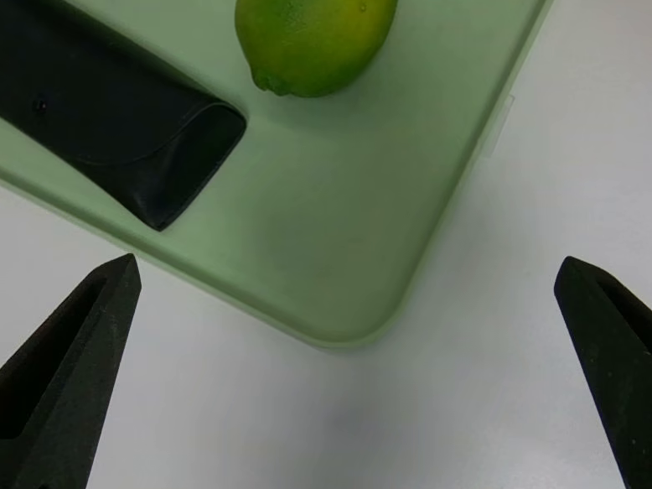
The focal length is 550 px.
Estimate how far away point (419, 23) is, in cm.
25.8
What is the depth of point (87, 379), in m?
0.093
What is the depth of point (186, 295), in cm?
27.9
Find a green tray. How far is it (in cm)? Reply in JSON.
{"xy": [299, 237], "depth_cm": 26.6}
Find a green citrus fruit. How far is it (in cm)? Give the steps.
Pixel: (311, 33)
Edges: (241, 45), (381, 45)
Apparent span = 381 - 241 = 140 px
Real span ≈ 5.9 cm
Distance = focal length · real span / apparent span = 550 · 5.9 / 140 = 23.2 cm
